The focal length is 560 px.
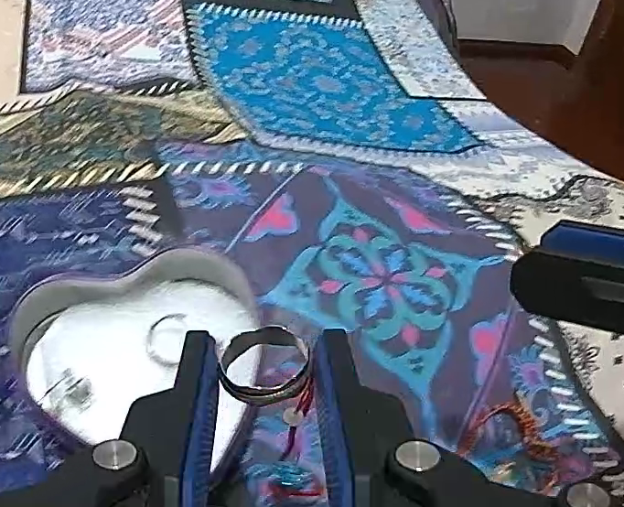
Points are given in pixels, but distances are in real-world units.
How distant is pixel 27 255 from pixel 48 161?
0.085 m

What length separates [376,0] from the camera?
2.272 ft

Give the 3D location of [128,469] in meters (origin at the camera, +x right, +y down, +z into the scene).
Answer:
(-0.026, 0.032, 0.076)

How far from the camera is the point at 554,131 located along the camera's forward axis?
5.738ft

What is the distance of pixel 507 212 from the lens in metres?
0.361

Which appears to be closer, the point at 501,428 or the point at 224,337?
the point at 224,337

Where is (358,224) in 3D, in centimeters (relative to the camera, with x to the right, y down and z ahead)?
(2.5, -1.6, 30.6)

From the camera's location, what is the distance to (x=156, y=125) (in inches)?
14.19

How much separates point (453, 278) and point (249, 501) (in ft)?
0.516

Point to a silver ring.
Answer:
(264,363)

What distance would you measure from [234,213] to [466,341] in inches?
5.27

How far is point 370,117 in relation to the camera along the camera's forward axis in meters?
0.529

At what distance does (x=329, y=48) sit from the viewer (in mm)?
609

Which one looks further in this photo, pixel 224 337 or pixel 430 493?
pixel 224 337

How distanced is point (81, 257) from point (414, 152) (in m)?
0.321

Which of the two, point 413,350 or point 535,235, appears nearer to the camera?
point 413,350

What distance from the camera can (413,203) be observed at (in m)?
0.341

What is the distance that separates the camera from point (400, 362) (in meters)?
0.260
